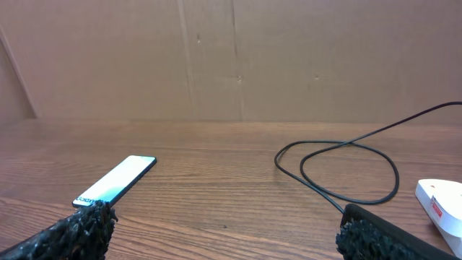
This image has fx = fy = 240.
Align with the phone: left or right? left
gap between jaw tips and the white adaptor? Approximately 29.1 centimetres.
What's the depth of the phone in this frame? 43.3 centimetres, roughly.
